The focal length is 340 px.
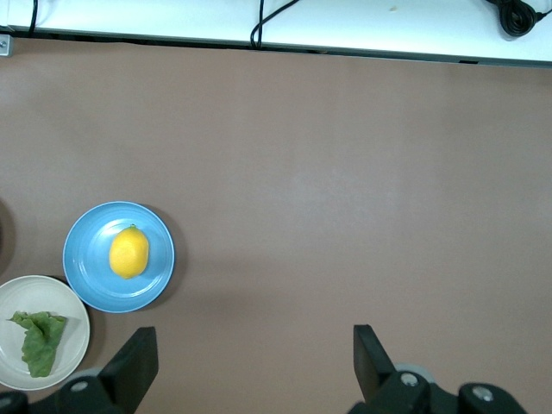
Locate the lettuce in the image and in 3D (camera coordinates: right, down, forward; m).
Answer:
(39, 343), at (-0.420, 0.238, 0.581)

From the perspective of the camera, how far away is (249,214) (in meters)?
0.626

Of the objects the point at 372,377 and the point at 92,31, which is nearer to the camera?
the point at 372,377

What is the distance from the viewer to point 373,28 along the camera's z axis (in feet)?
2.116

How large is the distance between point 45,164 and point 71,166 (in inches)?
1.96

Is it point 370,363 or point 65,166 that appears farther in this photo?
point 65,166

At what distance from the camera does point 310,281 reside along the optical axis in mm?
619

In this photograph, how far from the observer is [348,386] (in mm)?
609

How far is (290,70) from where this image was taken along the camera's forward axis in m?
0.642

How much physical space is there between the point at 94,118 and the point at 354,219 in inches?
20.88

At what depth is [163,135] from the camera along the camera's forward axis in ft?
2.077

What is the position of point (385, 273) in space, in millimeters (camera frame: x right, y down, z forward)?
(200, 122, 621)

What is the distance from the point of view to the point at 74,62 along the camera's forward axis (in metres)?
0.640

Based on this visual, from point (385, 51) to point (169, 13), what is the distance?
427 mm

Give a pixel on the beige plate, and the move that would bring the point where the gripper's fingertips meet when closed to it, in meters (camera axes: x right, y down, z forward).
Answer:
(44, 291), offset (-0.417, 0.093, 0.441)

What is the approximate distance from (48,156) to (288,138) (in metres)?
0.458

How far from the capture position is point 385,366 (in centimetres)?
11.5

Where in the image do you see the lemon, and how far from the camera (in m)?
(128, 254), 0.556 m

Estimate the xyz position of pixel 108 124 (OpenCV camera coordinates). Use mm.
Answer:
(-324, -160, 634)

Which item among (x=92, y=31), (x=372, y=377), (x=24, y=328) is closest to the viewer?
(x=372, y=377)

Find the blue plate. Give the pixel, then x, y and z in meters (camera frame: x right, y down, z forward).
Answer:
(90, 259), at (-0.345, 0.094, 0.611)
